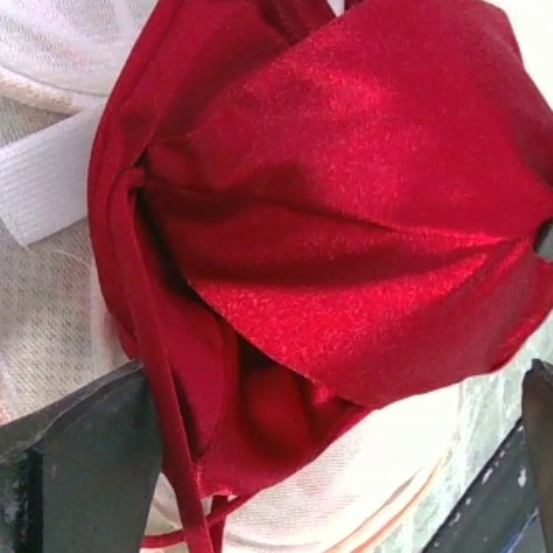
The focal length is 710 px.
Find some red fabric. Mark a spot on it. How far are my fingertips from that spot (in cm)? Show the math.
Where the fingertips would meet: pixel (344, 371), depth ≈ 14.9 cm
Red fabric: pixel (333, 167), depth ≈ 15.3 cm
Forward = object depth - fingertip depth = 15.3 - 14.9 = 0.4 cm
Right of the fingertips ≈ -0.3 cm
Down from the fingertips ≈ -4.3 cm
Straight-line distance = sqrt(forward^2 + right^2 + down^2) = sqrt(0.4^2 + (-0.3)^2 + (-4.3)^2) = 4.3 cm
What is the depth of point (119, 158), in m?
0.152
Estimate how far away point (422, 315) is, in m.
0.166
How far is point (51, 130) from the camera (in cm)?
17.2
